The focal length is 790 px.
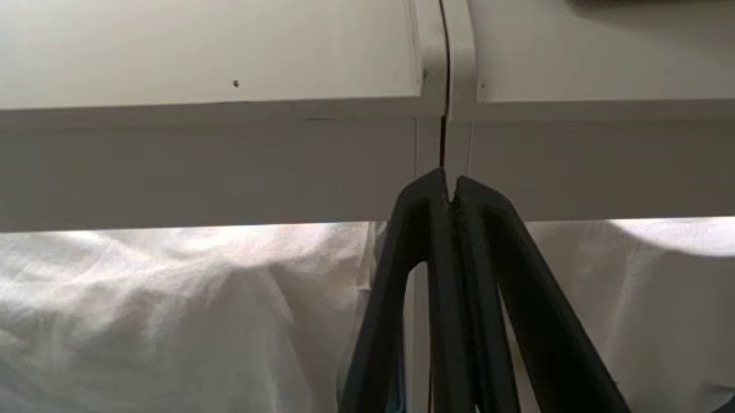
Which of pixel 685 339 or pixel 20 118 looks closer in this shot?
pixel 20 118

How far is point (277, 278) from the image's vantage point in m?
0.742

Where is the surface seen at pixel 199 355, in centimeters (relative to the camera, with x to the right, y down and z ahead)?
(-16.1, 14.3, 75.7)

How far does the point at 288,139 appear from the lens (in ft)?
1.547

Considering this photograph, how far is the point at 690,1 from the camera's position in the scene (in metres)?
0.535

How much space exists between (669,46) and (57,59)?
0.376 metres

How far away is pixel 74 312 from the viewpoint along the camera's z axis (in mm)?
761

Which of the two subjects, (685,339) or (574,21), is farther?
(685,339)

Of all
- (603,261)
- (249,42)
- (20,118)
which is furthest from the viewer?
(603,261)

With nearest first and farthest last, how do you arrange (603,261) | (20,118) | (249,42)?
(20,118), (249,42), (603,261)

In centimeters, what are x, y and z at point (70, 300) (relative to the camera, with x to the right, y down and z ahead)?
(-28.6, 9.1, 76.7)

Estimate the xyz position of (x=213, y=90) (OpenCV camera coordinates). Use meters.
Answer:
(-0.088, -0.066, 0.461)

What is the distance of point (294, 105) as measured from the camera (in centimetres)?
45.4

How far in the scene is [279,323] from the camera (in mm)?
746

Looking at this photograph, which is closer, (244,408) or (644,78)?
(644,78)

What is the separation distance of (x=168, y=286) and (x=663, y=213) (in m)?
0.454

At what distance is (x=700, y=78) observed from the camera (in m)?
0.467

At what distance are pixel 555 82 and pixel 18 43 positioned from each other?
0.332 meters

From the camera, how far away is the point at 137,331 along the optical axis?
2.486ft

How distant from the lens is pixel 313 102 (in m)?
0.454

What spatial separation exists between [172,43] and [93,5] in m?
0.080

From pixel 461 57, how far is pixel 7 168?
0.907 ft

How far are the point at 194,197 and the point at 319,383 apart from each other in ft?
1.113
